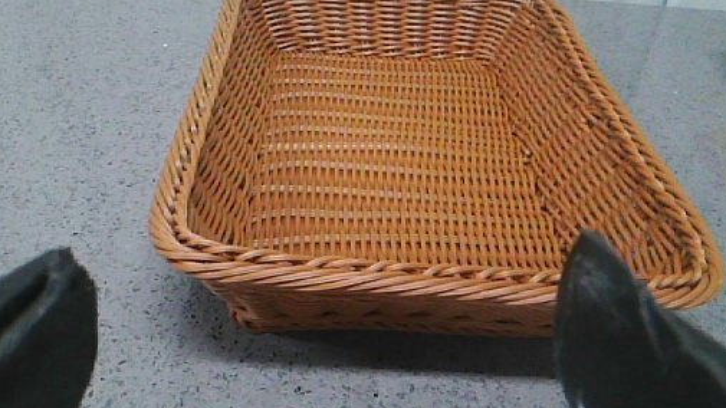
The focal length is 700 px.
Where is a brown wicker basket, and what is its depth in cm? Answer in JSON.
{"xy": [398, 144], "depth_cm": 45.0}
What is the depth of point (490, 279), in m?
0.277
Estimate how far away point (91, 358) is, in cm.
9.7
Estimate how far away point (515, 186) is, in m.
0.425
